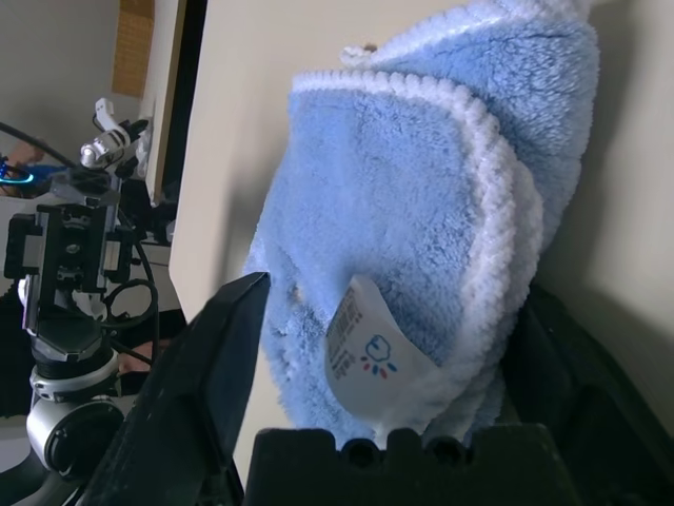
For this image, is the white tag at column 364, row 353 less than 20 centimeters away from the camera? Yes.
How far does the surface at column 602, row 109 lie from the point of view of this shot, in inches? Depth: 3.9 inches.
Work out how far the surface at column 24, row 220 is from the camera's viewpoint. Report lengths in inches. 10.3 inches, roughly.
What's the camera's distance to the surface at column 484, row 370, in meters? Estimated at 0.098 meters.
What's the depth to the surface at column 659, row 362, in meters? 0.086 meters, roughly.
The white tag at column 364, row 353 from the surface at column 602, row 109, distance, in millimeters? Close to 83 millimeters.
